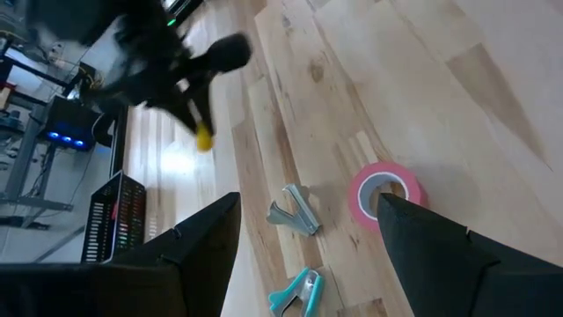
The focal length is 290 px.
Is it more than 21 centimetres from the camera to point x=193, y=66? Yes
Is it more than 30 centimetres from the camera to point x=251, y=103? Yes
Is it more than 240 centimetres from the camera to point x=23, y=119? Yes
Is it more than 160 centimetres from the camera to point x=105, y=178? Yes
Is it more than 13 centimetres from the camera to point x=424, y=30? Yes
